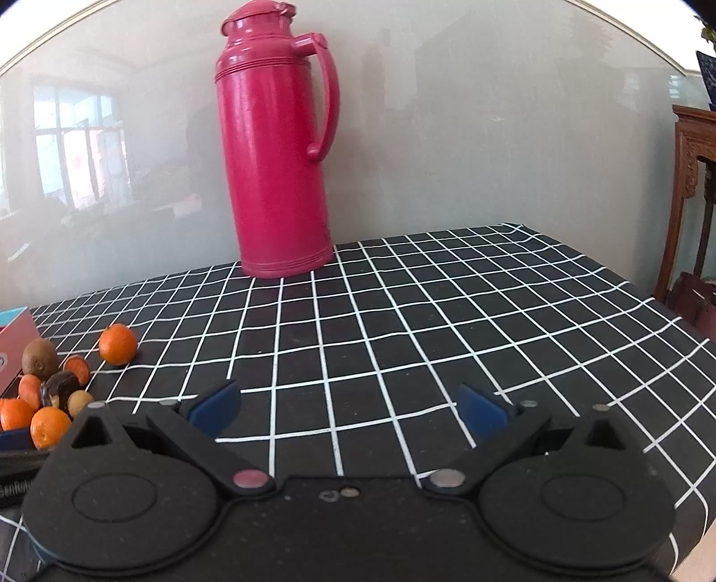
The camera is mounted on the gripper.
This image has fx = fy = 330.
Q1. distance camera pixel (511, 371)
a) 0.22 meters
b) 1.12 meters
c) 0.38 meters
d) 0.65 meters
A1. a)

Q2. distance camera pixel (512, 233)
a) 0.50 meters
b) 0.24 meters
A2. a)

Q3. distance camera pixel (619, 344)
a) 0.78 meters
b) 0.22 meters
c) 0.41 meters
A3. b)

